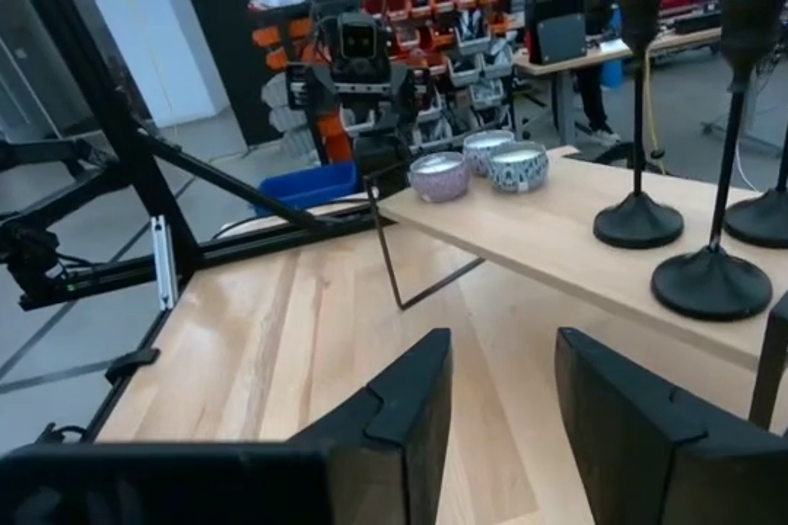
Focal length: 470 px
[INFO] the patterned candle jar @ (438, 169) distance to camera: 50.5 centimeters
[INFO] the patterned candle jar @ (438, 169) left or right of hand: Left
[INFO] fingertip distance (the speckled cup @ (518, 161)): 37.6 centimeters
